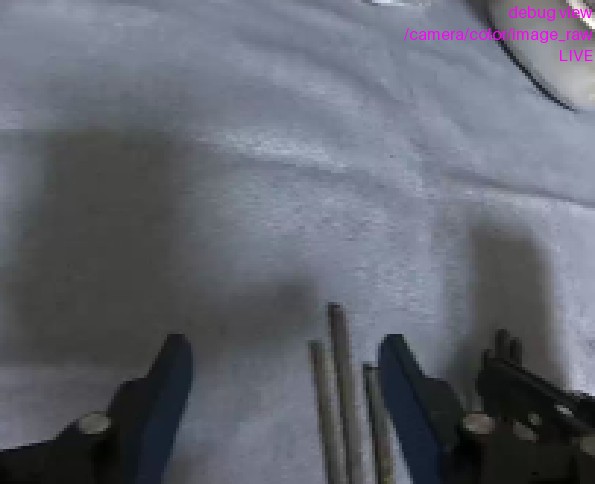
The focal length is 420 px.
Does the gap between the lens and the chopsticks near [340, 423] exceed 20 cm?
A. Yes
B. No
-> B
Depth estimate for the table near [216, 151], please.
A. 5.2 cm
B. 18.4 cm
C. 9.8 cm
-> B
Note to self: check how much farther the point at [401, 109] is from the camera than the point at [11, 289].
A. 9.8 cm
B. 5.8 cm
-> A
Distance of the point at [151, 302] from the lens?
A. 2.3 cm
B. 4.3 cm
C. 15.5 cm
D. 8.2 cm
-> C
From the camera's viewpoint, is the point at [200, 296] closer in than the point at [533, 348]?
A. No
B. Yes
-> B
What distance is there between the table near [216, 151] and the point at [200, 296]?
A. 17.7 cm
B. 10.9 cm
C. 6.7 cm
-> C
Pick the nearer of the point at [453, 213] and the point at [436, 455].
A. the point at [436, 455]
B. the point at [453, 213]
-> A
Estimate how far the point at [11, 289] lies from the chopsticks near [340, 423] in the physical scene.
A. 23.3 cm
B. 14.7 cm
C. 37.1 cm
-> B
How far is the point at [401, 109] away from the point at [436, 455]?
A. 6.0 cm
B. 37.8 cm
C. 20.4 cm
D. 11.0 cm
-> C
